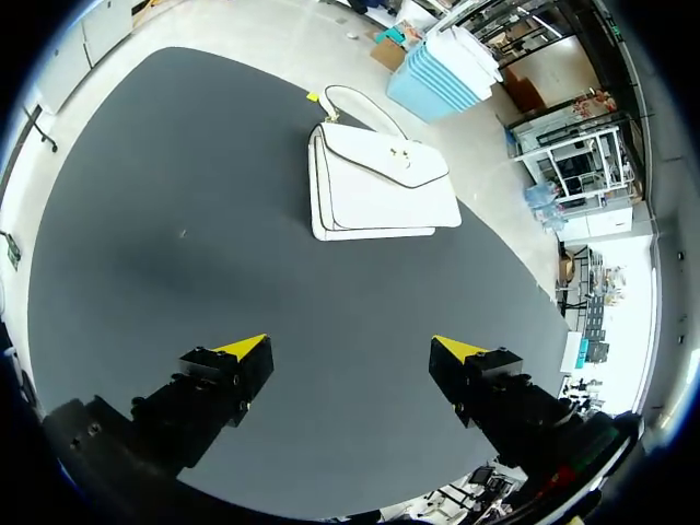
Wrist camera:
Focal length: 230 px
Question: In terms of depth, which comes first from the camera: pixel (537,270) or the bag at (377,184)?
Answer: The bag at (377,184), I think.

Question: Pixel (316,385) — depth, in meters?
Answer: Estimated at 0.258 meters.

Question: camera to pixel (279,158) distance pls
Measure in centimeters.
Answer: About 26.3 centimeters.

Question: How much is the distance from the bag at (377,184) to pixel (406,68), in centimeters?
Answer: It's about 159.7 centimeters.

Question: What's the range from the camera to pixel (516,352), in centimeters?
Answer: Depth: 51.0 centimeters.

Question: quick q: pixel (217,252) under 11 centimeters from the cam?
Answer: no

